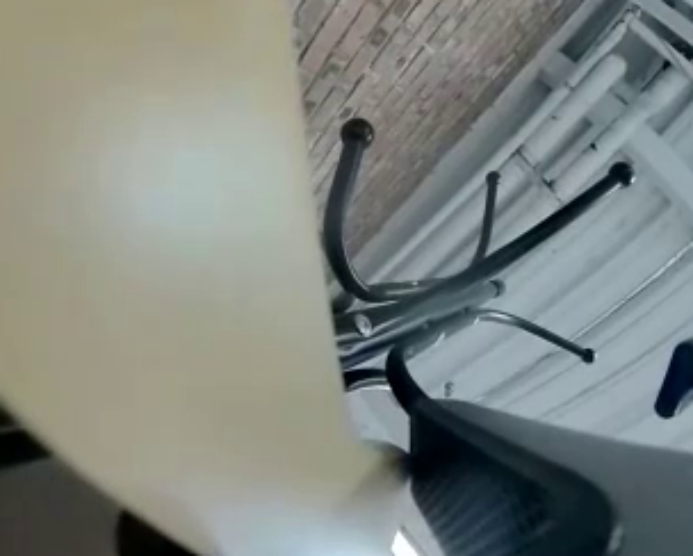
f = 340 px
### Report the depth value at the spot at 607,320. In feet, please.
Around 4.4 feet.

### Estimate the camera's range to the spot at 368,194. In feet, please.
Its depth is about 4.0 feet.

### What depth does the camera see the spot at 632,429 at? In feet, please.
Somewhere near 4.4 feet.

### Report the depth difference of the spot at 561,7 with respect to the spot at 336,83. In feet, please.
Just about 0.5 feet.

### Could you estimate how far the spot at 593,235 is from the camera? In feet, please.
4.3 feet or so.

### How far is it from the spot at 632,429 over to the spot at 593,235? In feet, please.
approx 3.2 feet

